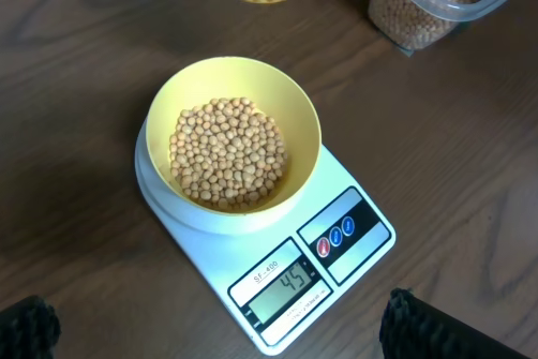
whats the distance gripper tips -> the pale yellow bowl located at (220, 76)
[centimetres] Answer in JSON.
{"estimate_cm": 21.0}
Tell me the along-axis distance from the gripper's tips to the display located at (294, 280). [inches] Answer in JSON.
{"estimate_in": 5.6}
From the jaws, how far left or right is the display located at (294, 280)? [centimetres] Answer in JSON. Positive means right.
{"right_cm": 5.8}
